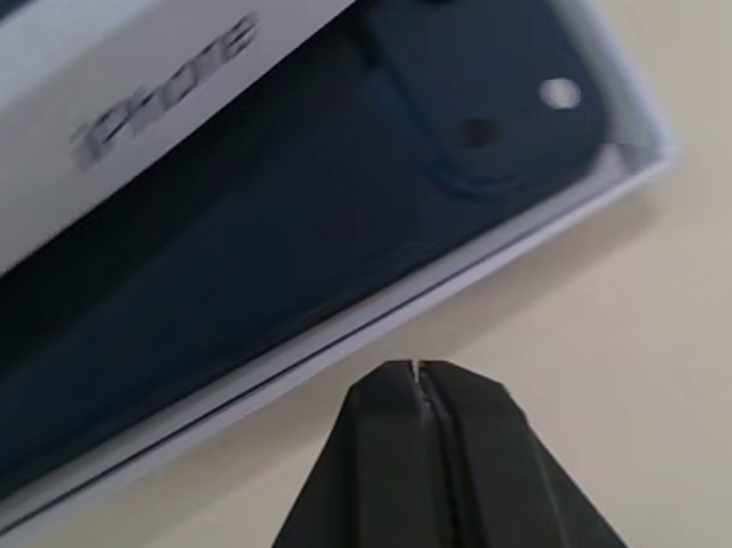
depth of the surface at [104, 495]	12.0 cm.
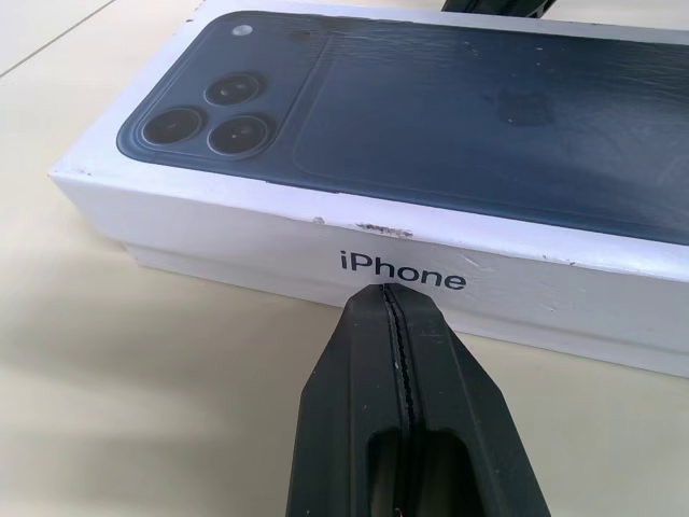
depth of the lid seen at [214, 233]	10.3 cm.
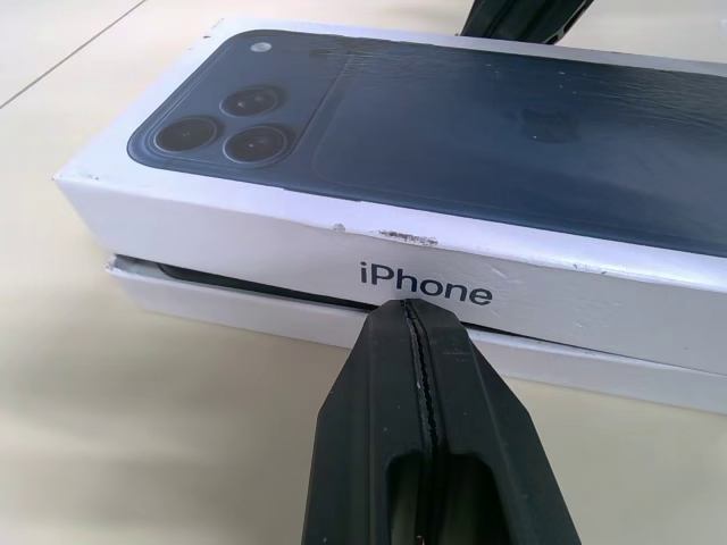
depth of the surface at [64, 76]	23.6 cm.
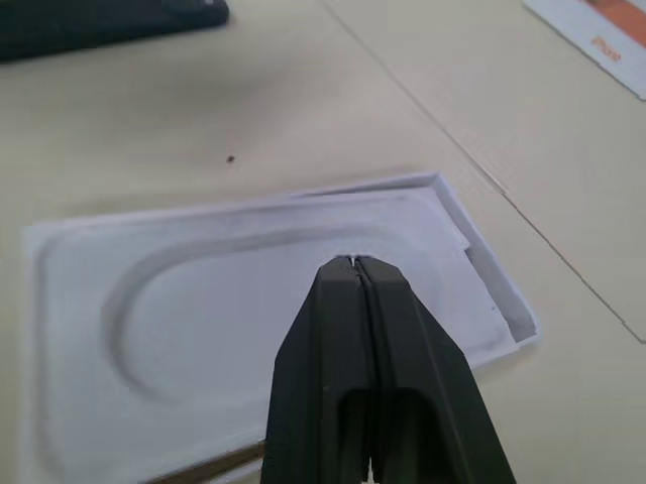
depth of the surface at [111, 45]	22.3 cm.
